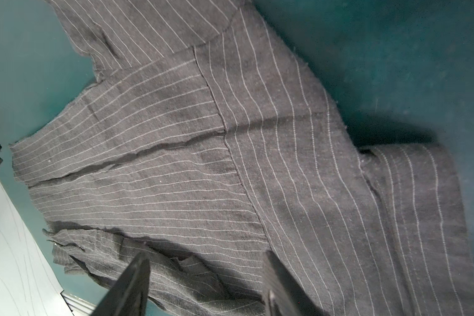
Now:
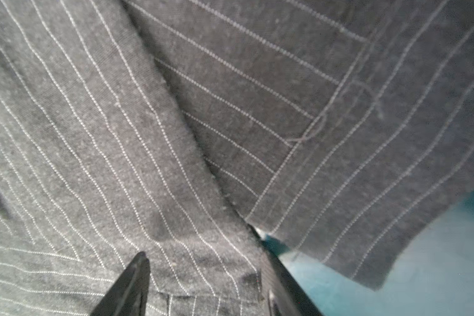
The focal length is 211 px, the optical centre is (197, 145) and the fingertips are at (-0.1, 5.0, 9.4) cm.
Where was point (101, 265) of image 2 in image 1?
[161, 56]
